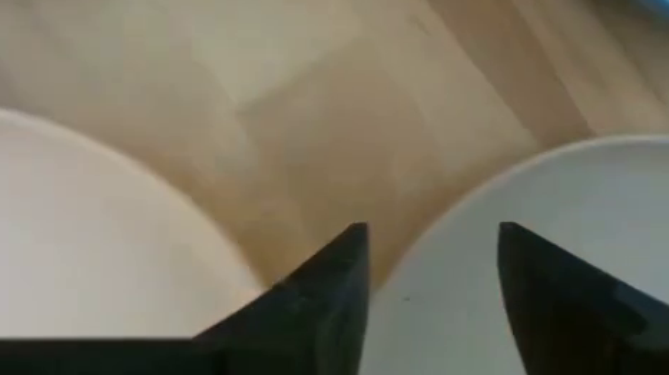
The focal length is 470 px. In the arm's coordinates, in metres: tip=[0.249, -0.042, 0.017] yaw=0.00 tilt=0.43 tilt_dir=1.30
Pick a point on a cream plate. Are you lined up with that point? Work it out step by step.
Cream plate: at (69, 229)
Spot straight below the gripper: (421, 228)
Gap right in the image ≈ -0.095 m
Gap up in the image ≈ 0.001 m
Image right, in the arm's axes = (cos(yaw), sin(yaw)) = (cos(0.00), sin(0.00)) = (1.000, 0.000)
Image up, in the arm's axes = (-sin(yaw), cos(yaw)) = (0.000, 1.000)
Move = gap right × image right + gap up × image up = -0.095 × (1.000, 0.000) + 0.001 × (0.000, 1.000) = (-0.095, 0.001) m
New position = tip + move = (0.249, -0.042) + (-0.095, 0.001) = (0.154, -0.041) m
Length of the move = √((-0.095)² + 0.001²) = 0.095 m
Lined up (within 0.02 m)? 0.095 ≥ 0.02, so no
